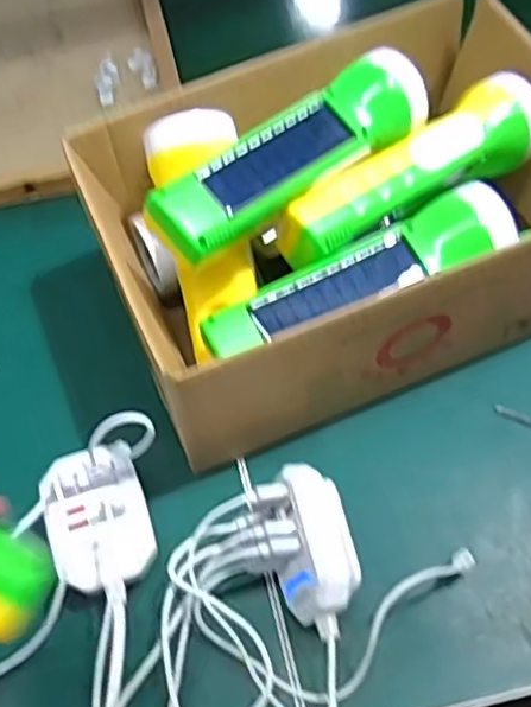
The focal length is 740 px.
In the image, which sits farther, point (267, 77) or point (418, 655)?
point (267, 77)

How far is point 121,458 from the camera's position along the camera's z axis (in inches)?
15.79

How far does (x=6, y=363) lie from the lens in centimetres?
47.0

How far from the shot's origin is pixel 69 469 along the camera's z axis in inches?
15.31

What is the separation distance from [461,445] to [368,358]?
0.272ft

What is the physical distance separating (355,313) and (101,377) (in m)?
0.187

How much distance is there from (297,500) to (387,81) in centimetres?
22.9

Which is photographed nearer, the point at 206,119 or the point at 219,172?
the point at 219,172

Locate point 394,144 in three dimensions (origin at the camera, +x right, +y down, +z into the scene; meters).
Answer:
(0.070, -0.114, 0.411)

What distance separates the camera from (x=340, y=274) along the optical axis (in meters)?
0.382

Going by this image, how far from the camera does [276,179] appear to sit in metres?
0.379

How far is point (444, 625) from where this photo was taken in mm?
380

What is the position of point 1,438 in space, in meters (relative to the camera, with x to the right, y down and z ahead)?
(-0.160, 0.052, 0.441)

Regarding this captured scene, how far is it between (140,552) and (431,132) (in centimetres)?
27.6

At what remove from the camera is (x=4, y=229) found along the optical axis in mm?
520

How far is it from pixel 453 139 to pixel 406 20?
96mm

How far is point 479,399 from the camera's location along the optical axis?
1.448 feet

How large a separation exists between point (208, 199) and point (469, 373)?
19.6 centimetres

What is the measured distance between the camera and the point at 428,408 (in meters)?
0.439

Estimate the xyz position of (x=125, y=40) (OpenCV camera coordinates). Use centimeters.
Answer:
(-11.7, -26.0, 62.0)
